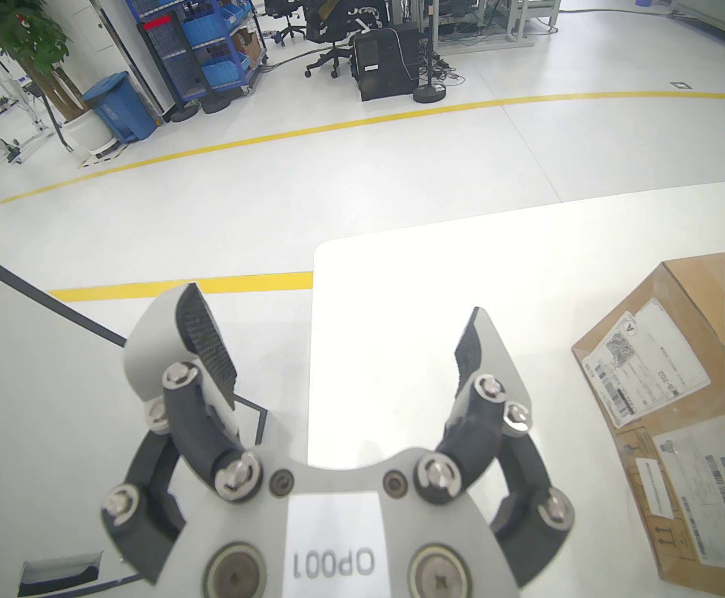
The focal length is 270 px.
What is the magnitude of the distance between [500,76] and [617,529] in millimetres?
2930

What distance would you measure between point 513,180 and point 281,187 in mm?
1346

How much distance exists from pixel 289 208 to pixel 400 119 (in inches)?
44.67

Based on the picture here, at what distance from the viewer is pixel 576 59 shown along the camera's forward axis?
2078 mm

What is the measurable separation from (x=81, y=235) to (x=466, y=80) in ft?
10.532

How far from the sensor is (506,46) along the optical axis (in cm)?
243.4

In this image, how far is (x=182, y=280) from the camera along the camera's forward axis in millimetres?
1395

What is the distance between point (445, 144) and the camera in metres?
1.693

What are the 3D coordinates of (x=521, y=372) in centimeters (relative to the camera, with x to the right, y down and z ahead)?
(21.9, 9.7, 32.7)

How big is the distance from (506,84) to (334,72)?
1.588 m

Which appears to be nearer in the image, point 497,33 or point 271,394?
point 271,394

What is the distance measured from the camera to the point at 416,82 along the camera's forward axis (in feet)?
6.919

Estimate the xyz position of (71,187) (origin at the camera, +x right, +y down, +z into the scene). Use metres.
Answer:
(-2.567, -1.006, 2.360)

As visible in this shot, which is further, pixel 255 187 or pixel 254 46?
pixel 254 46

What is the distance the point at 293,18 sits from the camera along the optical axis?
4041 millimetres

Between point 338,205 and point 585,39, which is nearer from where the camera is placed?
point 338,205

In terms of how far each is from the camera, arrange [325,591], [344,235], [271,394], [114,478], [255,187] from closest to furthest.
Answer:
[325,591]
[114,478]
[271,394]
[344,235]
[255,187]

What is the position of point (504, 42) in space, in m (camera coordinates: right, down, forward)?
(1.596, -2.496, 2.479)

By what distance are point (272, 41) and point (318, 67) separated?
2112 millimetres

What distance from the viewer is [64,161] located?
110.30 inches

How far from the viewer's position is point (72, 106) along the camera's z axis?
2.187 m

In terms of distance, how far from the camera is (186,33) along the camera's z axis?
7.333 ft

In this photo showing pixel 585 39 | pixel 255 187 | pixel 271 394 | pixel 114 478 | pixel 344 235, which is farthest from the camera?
pixel 585 39
